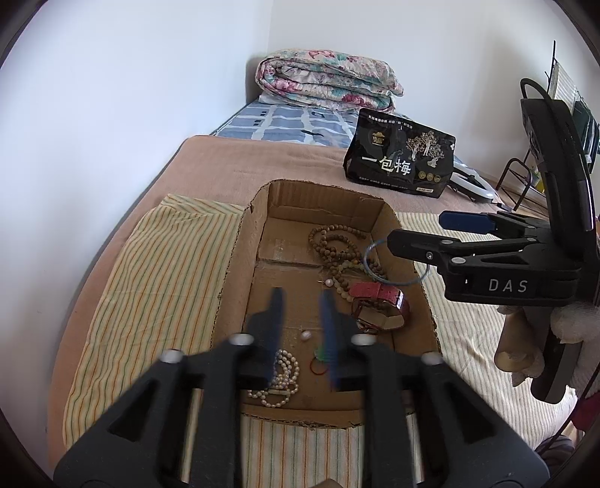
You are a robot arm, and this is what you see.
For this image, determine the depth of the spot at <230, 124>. Somewhere near 72.6 centimeters.
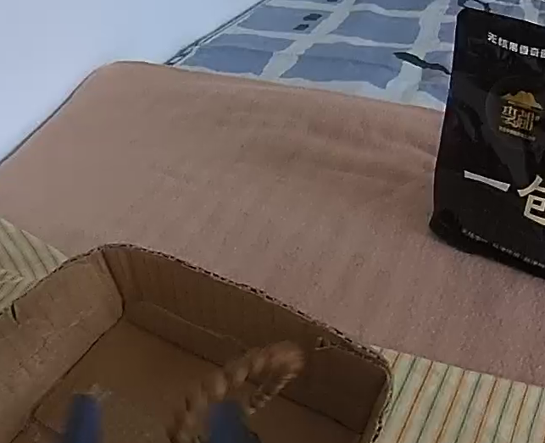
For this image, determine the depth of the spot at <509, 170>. Somewhere near 29.2 centimeters.
